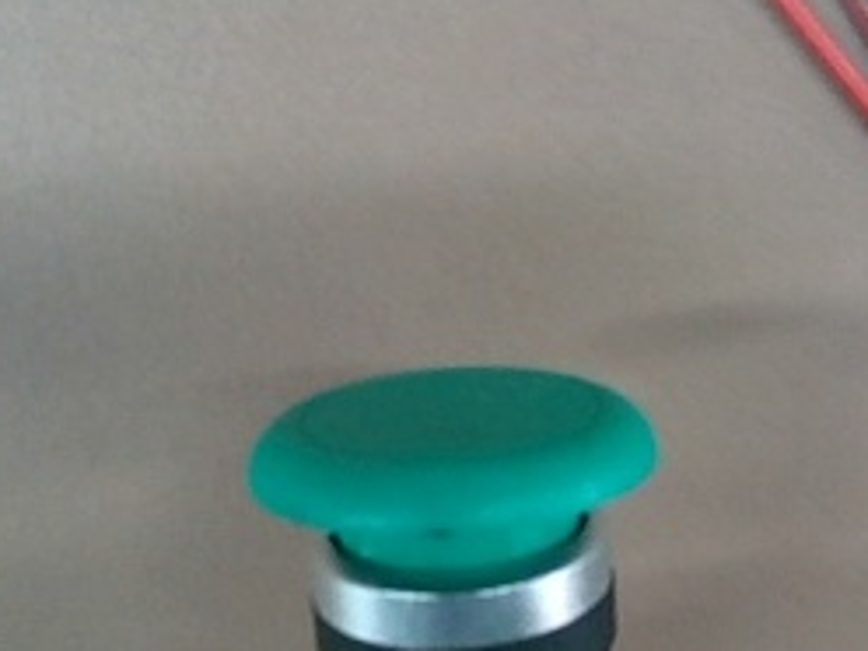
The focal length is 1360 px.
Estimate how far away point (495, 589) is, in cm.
12.6
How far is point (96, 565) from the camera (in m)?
0.20
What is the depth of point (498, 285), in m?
0.19
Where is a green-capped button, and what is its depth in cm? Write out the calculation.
Pixel: (463, 474)
Opposite edges: (250, 479), (642, 479)
Size in the image = 642 - 250 = 392 px
True size ~ 3.9 cm
Depth = focal length * true size / size in the image = 1360 * 3.9 / 392 = 13.5 cm
